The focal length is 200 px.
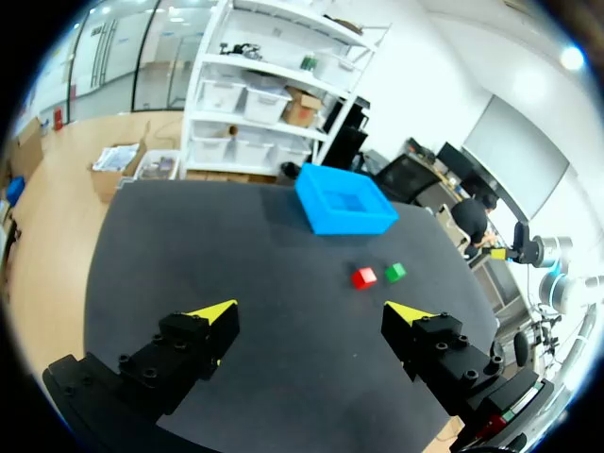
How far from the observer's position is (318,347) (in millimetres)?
252

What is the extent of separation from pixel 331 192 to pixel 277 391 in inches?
19.18

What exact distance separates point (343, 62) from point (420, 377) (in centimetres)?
159.1

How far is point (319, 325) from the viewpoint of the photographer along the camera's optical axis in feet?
0.912

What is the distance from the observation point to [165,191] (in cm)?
31.0

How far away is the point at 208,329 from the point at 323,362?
228mm

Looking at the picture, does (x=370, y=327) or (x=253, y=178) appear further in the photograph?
(x=253, y=178)

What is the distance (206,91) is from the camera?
3.005 ft

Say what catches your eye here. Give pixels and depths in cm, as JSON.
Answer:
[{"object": "red cube", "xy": [363, 277], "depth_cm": 34.6}]

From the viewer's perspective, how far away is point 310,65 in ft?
3.560

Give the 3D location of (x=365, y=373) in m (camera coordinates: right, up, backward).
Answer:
(0.086, -0.224, -0.246)

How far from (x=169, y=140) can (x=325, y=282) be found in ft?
7.292

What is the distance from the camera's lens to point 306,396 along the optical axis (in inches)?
7.62

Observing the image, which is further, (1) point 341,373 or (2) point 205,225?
(2) point 205,225

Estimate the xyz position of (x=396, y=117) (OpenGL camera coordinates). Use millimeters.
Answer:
(1056, 1391, -1992)

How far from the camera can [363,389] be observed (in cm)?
22.5

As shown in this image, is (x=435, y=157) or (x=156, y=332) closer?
(x=156, y=332)

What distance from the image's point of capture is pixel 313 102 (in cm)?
120.3
